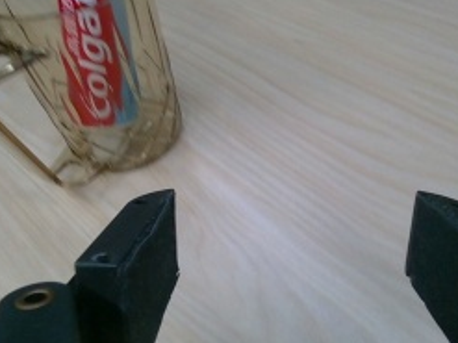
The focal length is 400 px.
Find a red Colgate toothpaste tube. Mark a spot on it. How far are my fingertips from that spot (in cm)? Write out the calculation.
Where the fingertips would meet: pixel (285, 210), depth ~ 11.2 cm
Red Colgate toothpaste tube: pixel (97, 38), depth ~ 17.8 cm
Ahead = object depth - fingertip depth = 17.8 - 11.2 = 6.6 cm
Right of the fingertips ~ -7.8 cm
Down from the fingertips ~ -7.3 cm
Distance = sqrt(ahead**2 + right**2 + down**2) = sqrt(6.6**2 + (-7.8)**2 + (-7.3)**2) = 12.6 cm
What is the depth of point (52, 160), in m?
0.252
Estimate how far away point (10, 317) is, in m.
0.060
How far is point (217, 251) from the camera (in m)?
0.206
